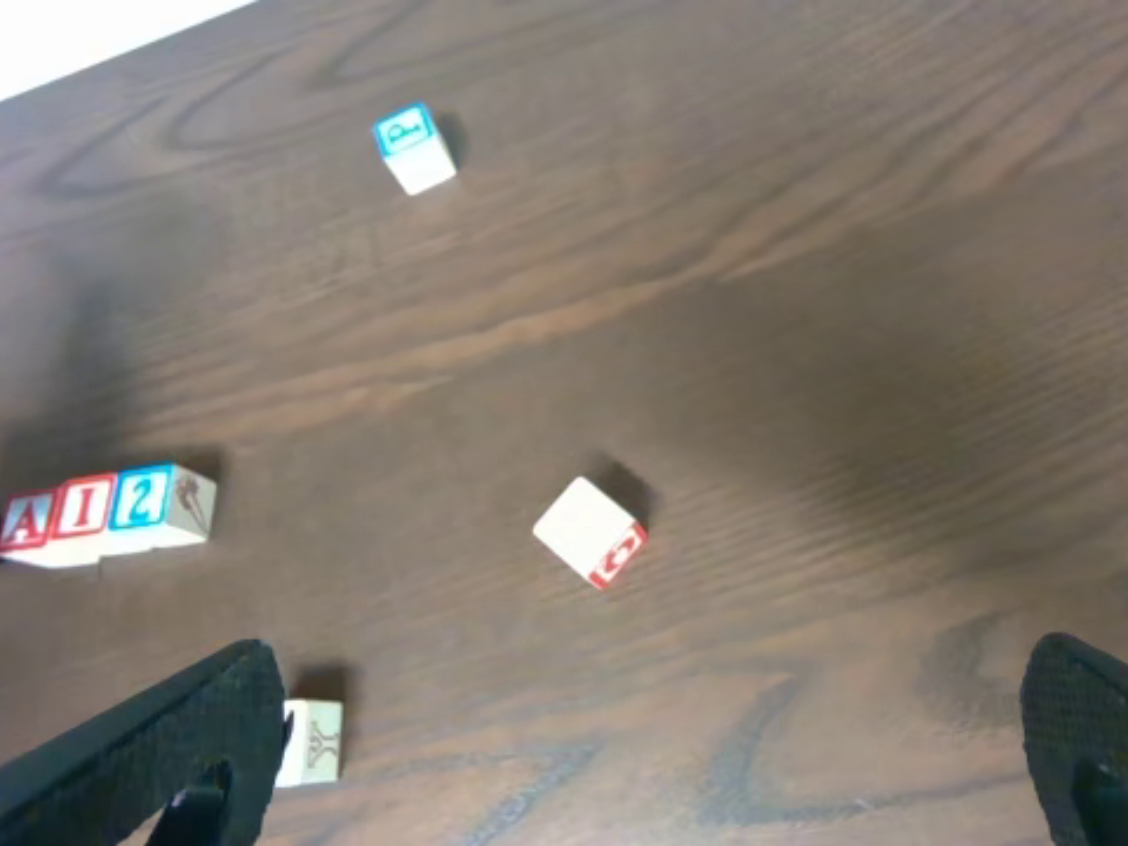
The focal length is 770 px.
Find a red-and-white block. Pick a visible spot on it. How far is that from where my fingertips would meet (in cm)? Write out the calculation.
Where the fingertips would meet: pixel (640, 699), depth ~ 9.5 cm
Red-and-white block: pixel (588, 529), depth ~ 30.0 cm
Ahead = object depth - fingertip depth = 30.0 - 9.5 = 20.5 cm
Right of the fingertips ~ -2.1 cm
Down from the fingertips ~ 0.8 cm
Distance = sqrt(ahead**2 + right**2 + down**2) = sqrt(20.5**2 + (-2.1)**2 + 0.8**2) = 20.6 cm
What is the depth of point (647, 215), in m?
0.390
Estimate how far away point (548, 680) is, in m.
0.310
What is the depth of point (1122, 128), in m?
0.358
